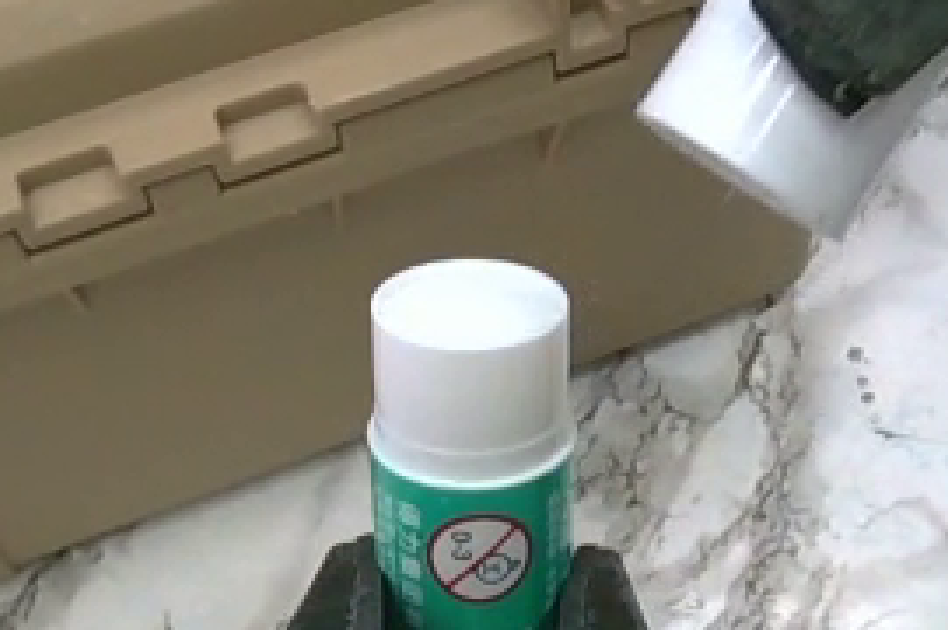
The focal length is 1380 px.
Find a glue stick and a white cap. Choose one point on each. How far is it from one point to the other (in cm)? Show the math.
Glue stick: pixel (474, 428), depth ≈ 11.8 cm
White cap: pixel (729, 103), depth ≈ 10.5 cm
Difference across the image ≈ 3.2 cm
Depth difference = 11.8 - 10.5 = 1.3 cm
Distance = sqrt(difference across the image^2 + depth difference^2) = sqrt(3.2^2 + 1.3^2) = 3.5 cm
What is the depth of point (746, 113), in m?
0.104
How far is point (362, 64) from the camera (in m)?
0.335
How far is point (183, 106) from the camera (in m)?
0.331
